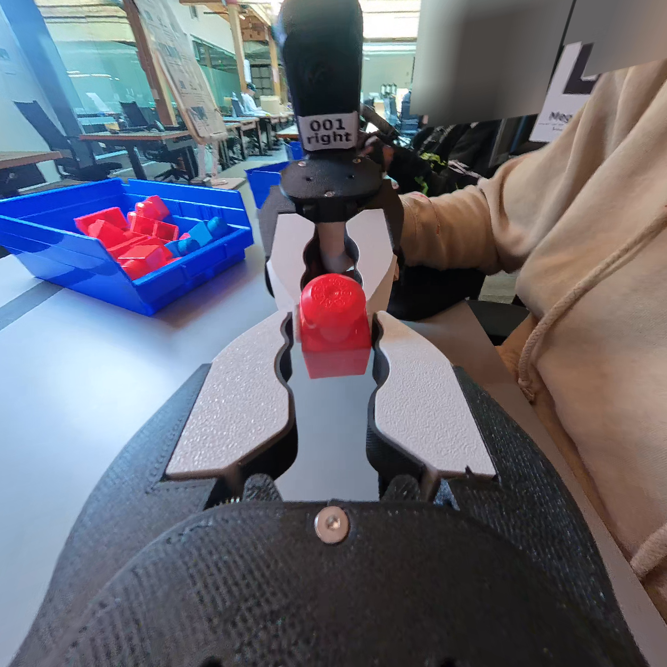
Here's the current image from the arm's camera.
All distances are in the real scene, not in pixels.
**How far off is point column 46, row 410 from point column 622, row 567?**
approximately 42.0 cm

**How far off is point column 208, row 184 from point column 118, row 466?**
approximately 105.1 cm

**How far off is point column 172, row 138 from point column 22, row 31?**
approximately 368.0 cm

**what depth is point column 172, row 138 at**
approximately 267.5 cm

